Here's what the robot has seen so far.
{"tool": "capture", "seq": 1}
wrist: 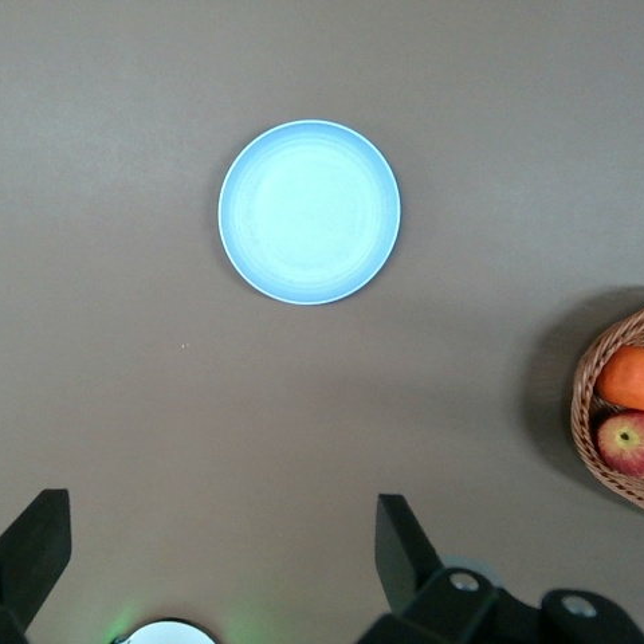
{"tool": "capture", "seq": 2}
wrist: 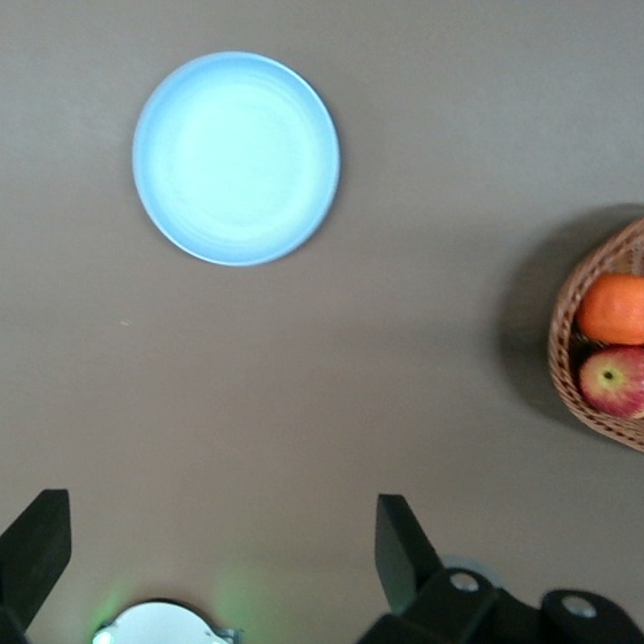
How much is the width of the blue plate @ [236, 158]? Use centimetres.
20.5 centimetres
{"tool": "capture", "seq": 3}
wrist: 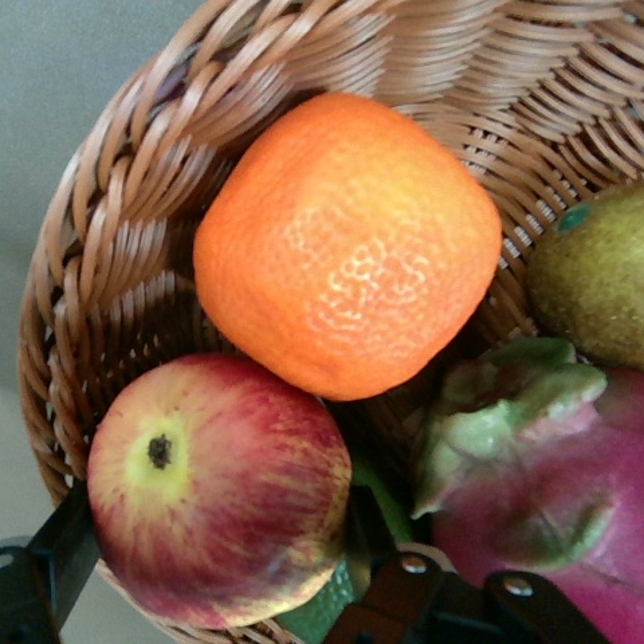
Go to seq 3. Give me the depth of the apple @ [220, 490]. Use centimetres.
11.7 centimetres
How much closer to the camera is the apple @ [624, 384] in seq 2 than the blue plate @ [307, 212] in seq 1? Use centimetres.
11.3 centimetres
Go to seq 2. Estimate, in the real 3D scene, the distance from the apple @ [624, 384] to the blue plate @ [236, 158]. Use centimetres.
42.6 centimetres
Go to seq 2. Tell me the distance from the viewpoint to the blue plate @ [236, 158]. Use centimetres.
52.3 centimetres
